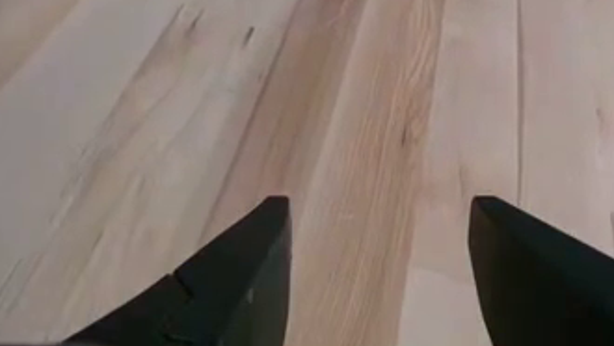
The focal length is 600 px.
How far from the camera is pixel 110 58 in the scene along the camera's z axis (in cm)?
26.5

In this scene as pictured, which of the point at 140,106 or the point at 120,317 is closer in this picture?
the point at 120,317

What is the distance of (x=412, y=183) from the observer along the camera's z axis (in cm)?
25.5

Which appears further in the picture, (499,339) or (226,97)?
(226,97)

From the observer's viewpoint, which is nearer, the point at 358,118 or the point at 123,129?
the point at 123,129

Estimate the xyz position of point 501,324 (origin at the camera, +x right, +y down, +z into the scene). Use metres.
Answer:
(0.030, 0.023, 0.094)

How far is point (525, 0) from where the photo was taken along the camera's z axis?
355 mm

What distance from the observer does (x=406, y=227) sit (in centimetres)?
24.0

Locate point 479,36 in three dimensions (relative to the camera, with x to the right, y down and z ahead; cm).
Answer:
(9.5, -7.5, 32.4)

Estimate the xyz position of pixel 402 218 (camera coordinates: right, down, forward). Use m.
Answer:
(0.039, 0.018, 0.242)

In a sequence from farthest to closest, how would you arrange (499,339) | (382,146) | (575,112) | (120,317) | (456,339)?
1. (575,112)
2. (382,146)
3. (456,339)
4. (499,339)
5. (120,317)

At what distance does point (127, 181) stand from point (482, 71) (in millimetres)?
185

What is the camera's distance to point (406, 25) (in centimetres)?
31.9

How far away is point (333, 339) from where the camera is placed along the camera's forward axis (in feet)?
0.683

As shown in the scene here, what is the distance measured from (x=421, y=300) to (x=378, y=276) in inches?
0.69

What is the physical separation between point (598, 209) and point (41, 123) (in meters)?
0.237

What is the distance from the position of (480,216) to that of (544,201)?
17.6cm

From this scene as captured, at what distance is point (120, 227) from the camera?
8.61 inches

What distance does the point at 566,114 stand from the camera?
298 millimetres

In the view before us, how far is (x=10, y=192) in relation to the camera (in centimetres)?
21.9

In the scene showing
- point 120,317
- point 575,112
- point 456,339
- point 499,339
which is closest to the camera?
point 120,317
